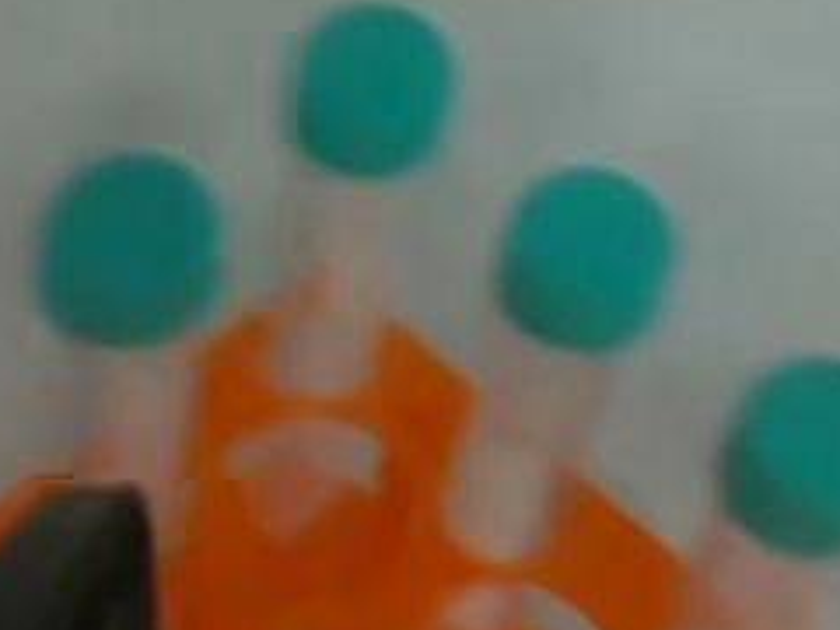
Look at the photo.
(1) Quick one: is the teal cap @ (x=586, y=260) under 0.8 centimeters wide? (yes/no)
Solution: no
